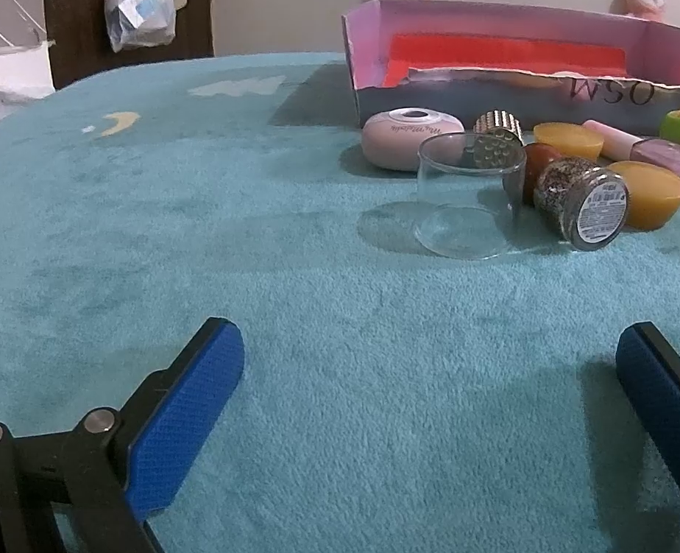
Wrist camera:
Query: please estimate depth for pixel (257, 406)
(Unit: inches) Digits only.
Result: 4.3
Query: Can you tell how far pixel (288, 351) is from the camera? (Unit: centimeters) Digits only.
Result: 12.3
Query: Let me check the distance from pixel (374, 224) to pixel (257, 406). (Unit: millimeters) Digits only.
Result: 89
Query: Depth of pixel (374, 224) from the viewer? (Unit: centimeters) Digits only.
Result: 17.2
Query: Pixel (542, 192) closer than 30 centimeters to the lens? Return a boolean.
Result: true
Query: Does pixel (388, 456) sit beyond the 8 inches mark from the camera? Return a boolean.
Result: false
